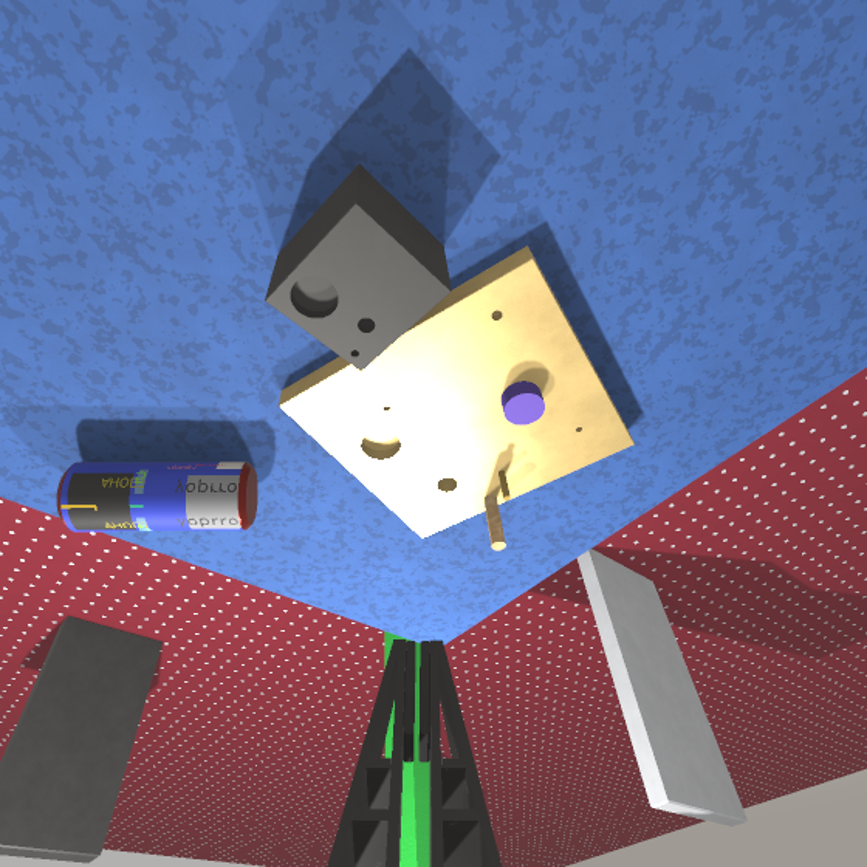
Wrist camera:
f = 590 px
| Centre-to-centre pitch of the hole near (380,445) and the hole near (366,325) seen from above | 13.0 cm |
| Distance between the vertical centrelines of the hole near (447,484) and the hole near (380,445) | 7.0 cm |
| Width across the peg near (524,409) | 2.9 cm |
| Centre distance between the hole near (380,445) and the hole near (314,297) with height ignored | 15.0 cm |
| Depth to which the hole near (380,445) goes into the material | 1.0 cm |
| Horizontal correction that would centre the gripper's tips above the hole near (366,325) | 5.5 cm |
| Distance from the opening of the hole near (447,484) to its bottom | 1.0 cm |
